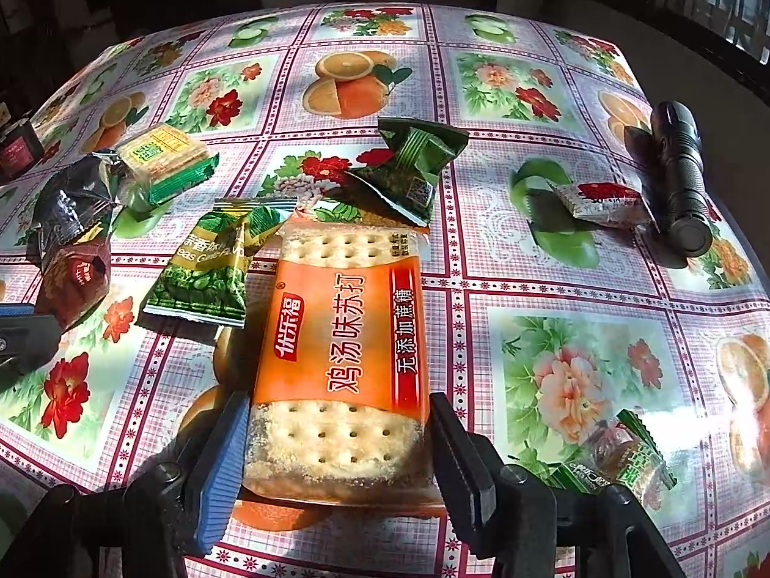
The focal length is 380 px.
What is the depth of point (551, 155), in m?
0.21
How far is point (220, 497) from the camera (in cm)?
7.4
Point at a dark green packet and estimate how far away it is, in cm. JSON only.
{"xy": [404, 181], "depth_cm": 18.6}
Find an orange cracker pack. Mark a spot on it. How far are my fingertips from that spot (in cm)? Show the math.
Where the fingertips would meet: at (339, 405), depth ≈ 12.9 cm
Orange cracker pack: at (340, 391), depth ≈ 11.1 cm
Forward = object depth - fingertip depth = 11.1 - 12.9 = -1.8 cm
Right of the fingertips ≈ 0.0 cm
Down from the fingertips ≈ -0.9 cm
Distance = sqrt(forward^2 + right^2 + down^2) = sqrt((-1.8)^2 + 0.0^2 + (-0.9)^2) = 2.0 cm
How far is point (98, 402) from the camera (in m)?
0.14
